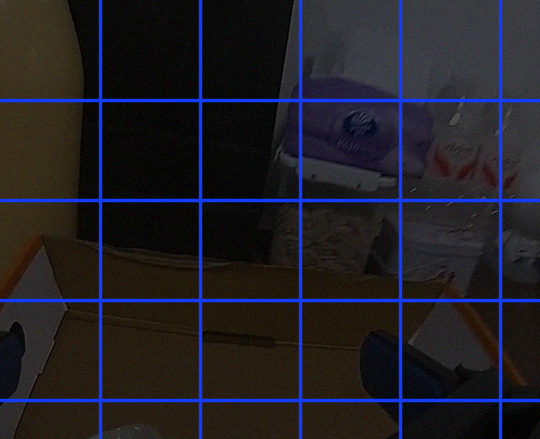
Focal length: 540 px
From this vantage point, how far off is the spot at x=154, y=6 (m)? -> ~0.450 m.
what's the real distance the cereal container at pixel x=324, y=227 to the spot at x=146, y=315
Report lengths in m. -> ~0.196 m.
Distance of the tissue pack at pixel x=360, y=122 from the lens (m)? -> ~0.469 m.
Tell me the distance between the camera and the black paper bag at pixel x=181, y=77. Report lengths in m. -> ~0.473 m.
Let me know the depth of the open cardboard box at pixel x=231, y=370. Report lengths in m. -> ~0.380 m.
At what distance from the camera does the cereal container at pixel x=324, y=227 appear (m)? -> ~0.511 m.
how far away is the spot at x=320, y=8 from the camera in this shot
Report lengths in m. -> ~0.560 m.
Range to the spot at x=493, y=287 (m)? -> ~0.601 m.
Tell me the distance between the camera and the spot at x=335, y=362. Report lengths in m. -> ~0.412 m.
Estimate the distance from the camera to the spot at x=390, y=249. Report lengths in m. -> ~0.542 m.
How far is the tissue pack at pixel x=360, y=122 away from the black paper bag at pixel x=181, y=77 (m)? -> ~0.167 m.
